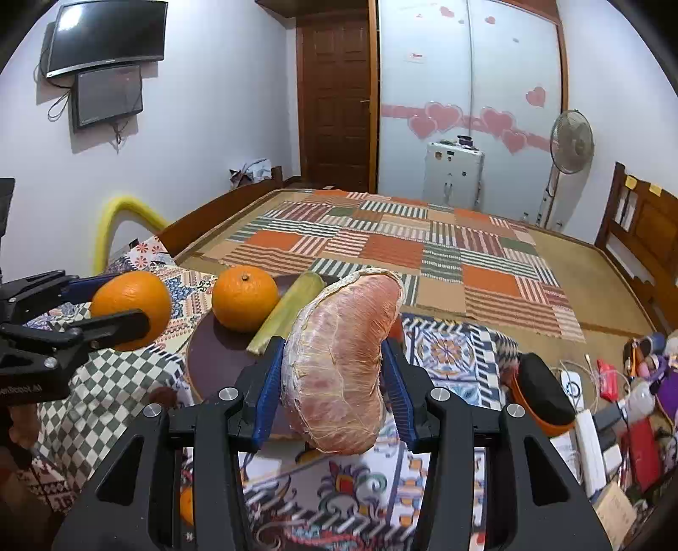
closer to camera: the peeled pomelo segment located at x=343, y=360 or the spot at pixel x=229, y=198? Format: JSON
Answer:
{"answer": "peeled pomelo segment located at x=343, y=360"}
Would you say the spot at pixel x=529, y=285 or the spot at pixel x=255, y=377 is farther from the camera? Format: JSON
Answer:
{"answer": "spot at pixel x=529, y=285"}
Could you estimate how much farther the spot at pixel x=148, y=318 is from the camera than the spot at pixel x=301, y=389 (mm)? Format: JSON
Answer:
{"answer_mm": 26}
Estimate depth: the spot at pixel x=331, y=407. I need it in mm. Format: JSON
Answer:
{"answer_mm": 99}
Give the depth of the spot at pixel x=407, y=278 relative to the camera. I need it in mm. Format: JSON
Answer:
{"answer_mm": 659}
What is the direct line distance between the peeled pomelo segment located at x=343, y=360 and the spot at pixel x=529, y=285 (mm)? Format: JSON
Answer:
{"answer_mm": 779}
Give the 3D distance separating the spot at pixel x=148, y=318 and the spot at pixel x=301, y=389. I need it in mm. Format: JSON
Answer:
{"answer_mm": 99}
